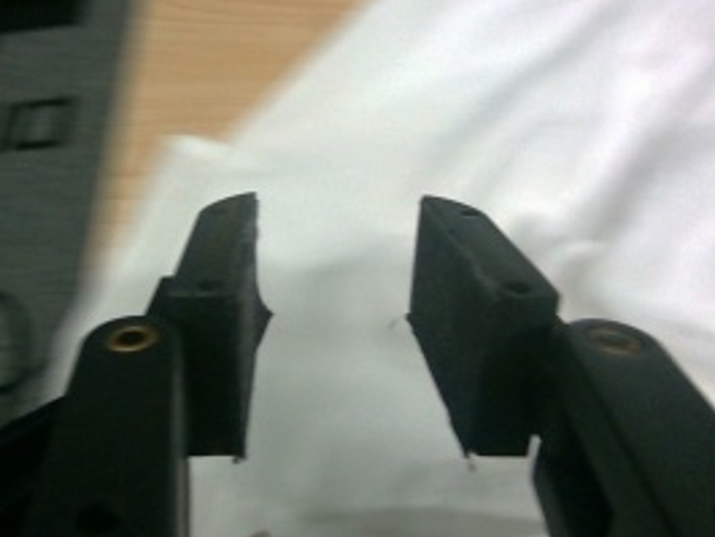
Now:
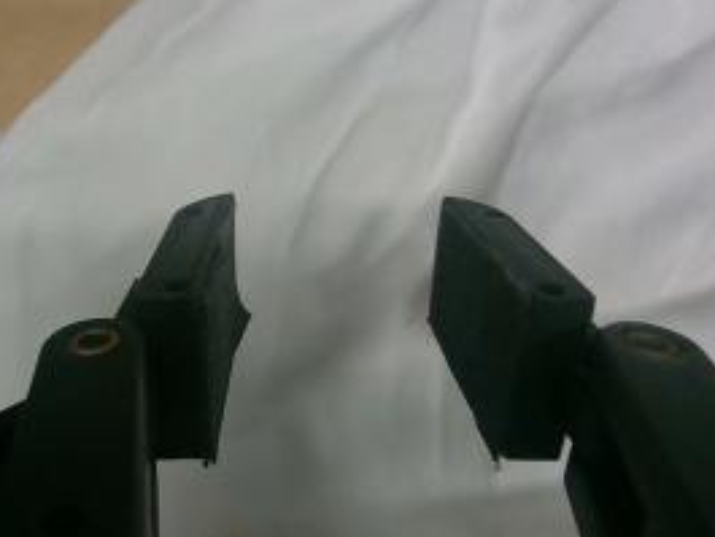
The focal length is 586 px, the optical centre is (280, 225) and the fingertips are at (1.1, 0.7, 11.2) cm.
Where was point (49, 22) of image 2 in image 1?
[259, 55]
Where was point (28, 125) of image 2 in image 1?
[248, 138]
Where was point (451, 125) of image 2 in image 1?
[588, 154]
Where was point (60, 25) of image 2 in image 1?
[268, 58]
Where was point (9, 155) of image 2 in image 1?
[228, 161]
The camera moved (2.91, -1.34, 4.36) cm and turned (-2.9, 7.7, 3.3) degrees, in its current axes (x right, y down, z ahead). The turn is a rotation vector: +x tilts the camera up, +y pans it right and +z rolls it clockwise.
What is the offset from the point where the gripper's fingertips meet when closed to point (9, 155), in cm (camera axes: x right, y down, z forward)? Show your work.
In image 1: (228, 161)
Lens distortion: small
Without the rotation = (228, 161) rotated by (2.9, -7.7, -3.3) degrees = (142, 135)
Shift in x = 142 - 9 = 133 px
Pixels from centre = 142 - 280 = -138 px
Depth = (focal length * move right - pixels from centre * move ahead) / shift = (586 * 2.91 - (-138) * 4.36) / 133 = (1705.26 - (-601.68)) / 133 = 2306.94 / 133 = 17.3 cm
Right of the camera = (x - centre x) * depth / focal length = (9 - 280) * 17.3 / 586 = -8.0 cm
Down from the camera = (y - centre y) * depth / focal length = (155 - 225) * 17.3 / 586 = -2.1 cm
From the fingertips = (right, down, depth) - fingertips = (-8.0, -2.1, 17.3) - (1.1, 0.7, 11.2) = (-9.1, -2.8, 6.1) cm
Would closing now pinch that exact spot? no
